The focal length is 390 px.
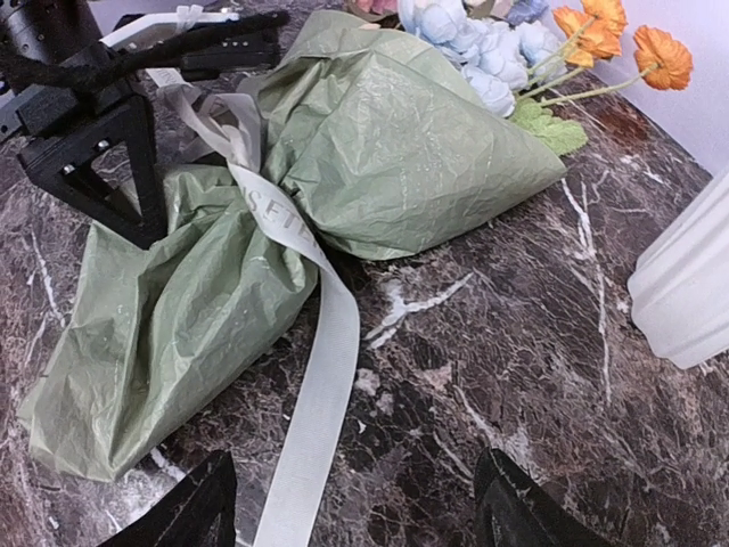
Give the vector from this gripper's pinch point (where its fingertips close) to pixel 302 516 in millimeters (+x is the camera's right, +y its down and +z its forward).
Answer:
(-24, 57, 58)

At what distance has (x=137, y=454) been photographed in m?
0.131

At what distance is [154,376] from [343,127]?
0.142m

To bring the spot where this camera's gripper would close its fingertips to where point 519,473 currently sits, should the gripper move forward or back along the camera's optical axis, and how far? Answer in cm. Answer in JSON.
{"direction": "back", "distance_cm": 1.9}

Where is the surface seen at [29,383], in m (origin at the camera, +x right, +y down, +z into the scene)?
(-0.200, 0.067, 0.176)

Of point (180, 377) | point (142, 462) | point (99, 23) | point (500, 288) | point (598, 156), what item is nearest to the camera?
point (180, 377)

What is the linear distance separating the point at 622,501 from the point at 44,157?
13.00 inches

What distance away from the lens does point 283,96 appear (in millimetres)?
208

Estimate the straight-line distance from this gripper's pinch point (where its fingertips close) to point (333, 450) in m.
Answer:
0.079

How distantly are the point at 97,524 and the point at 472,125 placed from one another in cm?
27.9

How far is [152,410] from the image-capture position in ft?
0.439

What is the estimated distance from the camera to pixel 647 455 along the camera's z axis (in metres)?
0.155

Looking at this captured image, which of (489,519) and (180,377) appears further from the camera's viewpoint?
(180,377)

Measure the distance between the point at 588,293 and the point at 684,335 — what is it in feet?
0.210

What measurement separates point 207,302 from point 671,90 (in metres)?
0.444

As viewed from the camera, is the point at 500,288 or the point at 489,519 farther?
the point at 500,288

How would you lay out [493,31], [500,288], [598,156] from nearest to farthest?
[500,288] < [493,31] < [598,156]

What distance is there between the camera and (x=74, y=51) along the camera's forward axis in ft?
0.423

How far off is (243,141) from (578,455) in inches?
9.28

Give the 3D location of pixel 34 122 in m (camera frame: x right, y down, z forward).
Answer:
(-0.139, -0.066, 0.121)

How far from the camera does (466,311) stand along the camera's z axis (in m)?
0.198

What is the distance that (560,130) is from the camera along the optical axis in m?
0.252

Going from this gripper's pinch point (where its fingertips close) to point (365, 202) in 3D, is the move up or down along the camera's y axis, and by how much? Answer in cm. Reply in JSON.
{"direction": "up", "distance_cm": 8.6}

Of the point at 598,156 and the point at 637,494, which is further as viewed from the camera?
the point at 598,156

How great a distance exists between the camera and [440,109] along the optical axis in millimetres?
175

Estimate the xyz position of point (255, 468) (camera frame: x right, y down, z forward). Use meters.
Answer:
(-0.046, 0.090, 0.162)

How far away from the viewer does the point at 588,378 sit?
0.178 metres
